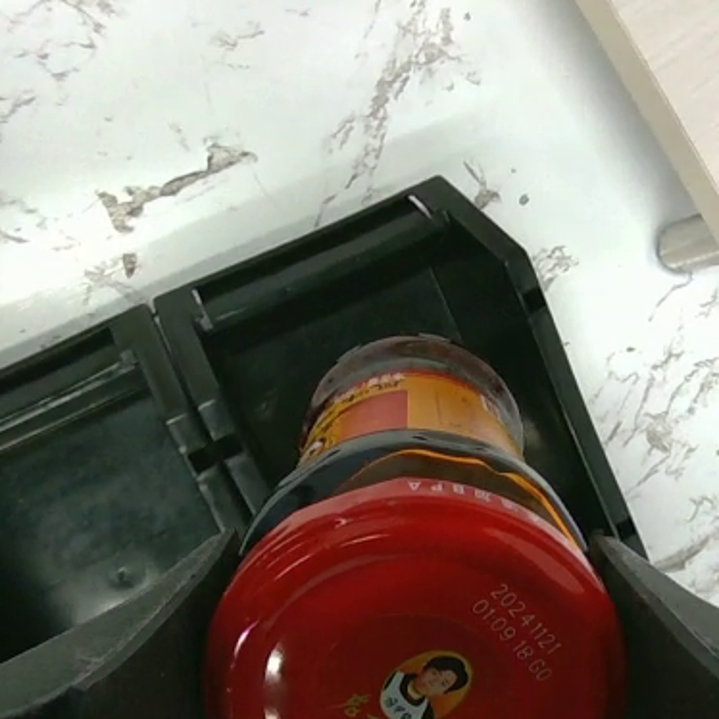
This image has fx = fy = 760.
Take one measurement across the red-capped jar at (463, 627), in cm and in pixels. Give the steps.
Physical span ≈ 6.6 cm
Edge pixels: (253, 527), (621, 703)
Apparent span = √((621 − 253)² + (703 − 527)²) = 408 px
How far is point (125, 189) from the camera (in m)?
0.293
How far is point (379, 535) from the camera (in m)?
0.104
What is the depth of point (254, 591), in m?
0.106
